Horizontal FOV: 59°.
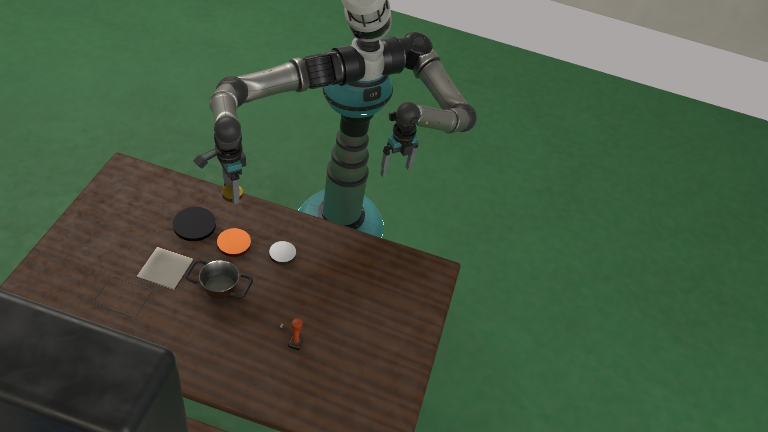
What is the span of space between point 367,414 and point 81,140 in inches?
92.41

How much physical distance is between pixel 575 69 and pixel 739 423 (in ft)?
7.901

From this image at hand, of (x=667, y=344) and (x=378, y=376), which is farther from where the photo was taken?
(x=667, y=344)

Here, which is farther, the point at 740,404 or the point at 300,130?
the point at 300,130

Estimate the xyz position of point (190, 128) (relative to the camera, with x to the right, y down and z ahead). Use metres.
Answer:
(-1.009, -0.456, 3.541)

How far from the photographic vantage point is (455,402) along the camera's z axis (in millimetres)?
2730

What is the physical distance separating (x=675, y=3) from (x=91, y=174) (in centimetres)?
392.3

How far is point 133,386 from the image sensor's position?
2.656 ft

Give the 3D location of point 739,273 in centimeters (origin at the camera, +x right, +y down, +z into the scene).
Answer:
(179.3, 29.0, 342.3)

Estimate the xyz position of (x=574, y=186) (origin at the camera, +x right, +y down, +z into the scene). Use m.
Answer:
(1.030, -0.160, 3.671)

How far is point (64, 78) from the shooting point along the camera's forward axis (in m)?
3.654

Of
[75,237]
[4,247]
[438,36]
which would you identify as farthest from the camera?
[438,36]

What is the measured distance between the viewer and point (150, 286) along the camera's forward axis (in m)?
1.928

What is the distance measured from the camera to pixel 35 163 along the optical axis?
3235 mm

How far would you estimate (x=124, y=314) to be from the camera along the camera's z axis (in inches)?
73.11

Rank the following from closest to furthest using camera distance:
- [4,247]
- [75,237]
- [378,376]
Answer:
[378,376] → [75,237] → [4,247]

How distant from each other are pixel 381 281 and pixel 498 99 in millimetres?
2322

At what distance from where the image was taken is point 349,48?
2117 millimetres

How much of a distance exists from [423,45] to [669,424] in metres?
1.860

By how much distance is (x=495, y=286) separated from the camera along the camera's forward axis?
3.146m

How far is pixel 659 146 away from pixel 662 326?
51.70 inches

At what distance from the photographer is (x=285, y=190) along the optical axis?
10.994 ft
